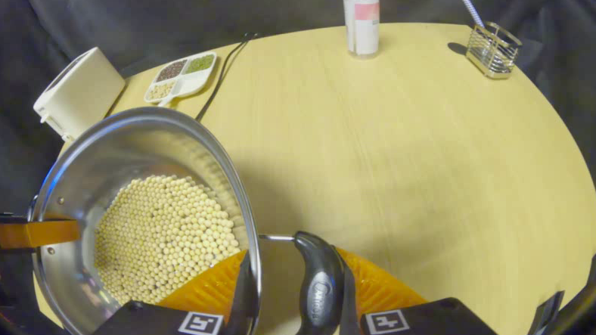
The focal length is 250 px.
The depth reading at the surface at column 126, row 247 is 19.3cm.
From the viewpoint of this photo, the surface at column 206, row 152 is 16.9cm away.
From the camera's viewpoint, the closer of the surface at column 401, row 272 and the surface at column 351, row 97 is the surface at column 401, row 272.
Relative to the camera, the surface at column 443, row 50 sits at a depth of 39.6cm.
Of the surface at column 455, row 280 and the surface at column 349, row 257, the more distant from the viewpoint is the surface at column 455, row 280.
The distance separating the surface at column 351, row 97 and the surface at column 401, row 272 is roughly 29.1cm.
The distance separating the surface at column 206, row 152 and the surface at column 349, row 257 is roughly 12.5cm.
